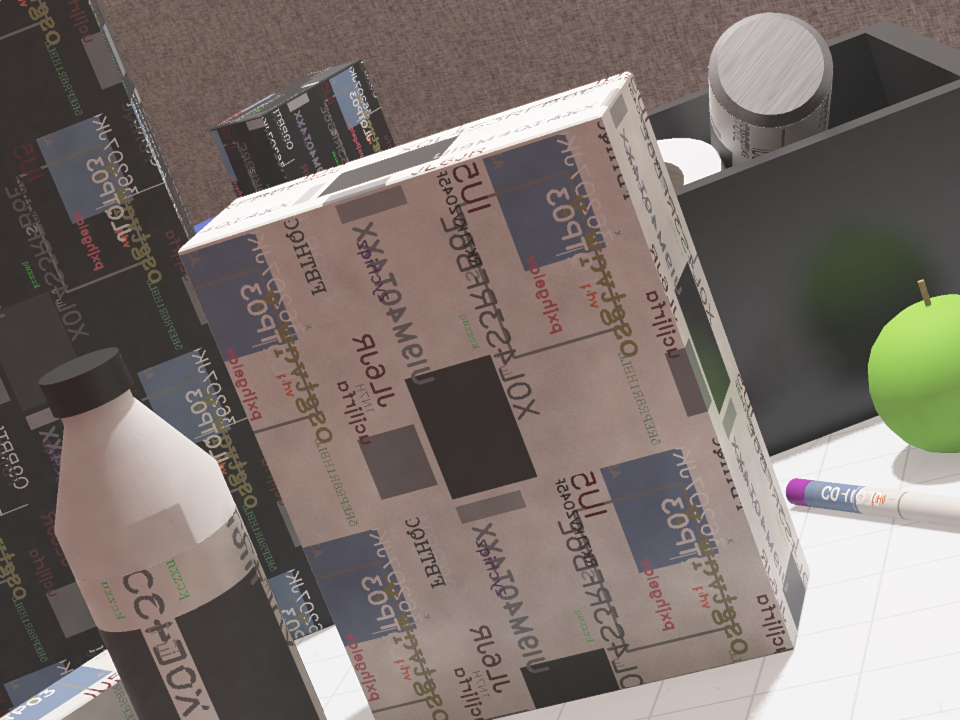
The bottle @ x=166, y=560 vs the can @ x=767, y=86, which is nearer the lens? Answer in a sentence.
Looking at the bottle @ x=166, y=560 and the can @ x=767, y=86, what sits nearer the lens is the bottle.
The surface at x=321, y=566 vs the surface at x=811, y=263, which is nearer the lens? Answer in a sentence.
Looking at the surface at x=321, y=566 and the surface at x=811, y=263, what sits nearer the lens is the surface at x=321, y=566.
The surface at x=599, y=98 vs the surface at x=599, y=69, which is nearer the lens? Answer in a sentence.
Looking at the surface at x=599, y=98 and the surface at x=599, y=69, what sits nearer the lens is the surface at x=599, y=98.
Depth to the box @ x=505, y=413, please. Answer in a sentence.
In camera coordinates, the box @ x=505, y=413 has a depth of 764 mm.
